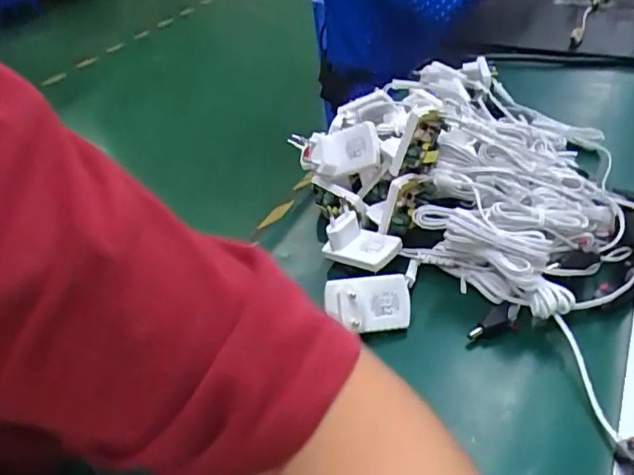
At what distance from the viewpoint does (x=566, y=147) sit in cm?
56.0

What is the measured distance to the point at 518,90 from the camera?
74.8cm

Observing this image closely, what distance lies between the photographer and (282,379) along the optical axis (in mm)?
201

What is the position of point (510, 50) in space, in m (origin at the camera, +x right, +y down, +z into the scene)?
(0.267, -0.257, 0.752)

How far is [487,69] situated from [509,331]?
1.241 feet

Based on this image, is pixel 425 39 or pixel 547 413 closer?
pixel 547 413

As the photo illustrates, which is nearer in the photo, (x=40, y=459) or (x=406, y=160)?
(x=40, y=459)

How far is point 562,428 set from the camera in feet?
1.07

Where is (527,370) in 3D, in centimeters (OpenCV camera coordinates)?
(14.2, 9.0, 36.7)

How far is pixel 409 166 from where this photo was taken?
451mm

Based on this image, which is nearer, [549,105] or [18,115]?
[18,115]

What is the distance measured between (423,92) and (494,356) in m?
0.33

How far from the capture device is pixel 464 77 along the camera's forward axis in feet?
2.16

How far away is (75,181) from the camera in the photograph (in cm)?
19.5

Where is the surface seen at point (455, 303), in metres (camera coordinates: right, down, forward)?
(0.107, 0.051, 0.425)

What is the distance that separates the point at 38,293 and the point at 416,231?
1.062 feet

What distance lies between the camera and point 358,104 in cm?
59.4

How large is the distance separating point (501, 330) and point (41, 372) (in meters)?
0.30

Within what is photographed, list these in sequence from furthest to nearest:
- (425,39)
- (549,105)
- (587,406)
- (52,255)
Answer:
1. (425,39)
2. (549,105)
3. (587,406)
4. (52,255)

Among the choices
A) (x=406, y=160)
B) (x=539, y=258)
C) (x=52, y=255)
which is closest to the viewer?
(x=52, y=255)

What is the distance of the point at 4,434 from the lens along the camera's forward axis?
0.25m

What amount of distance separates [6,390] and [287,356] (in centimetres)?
9.0

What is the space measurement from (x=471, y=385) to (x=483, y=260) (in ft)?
0.32
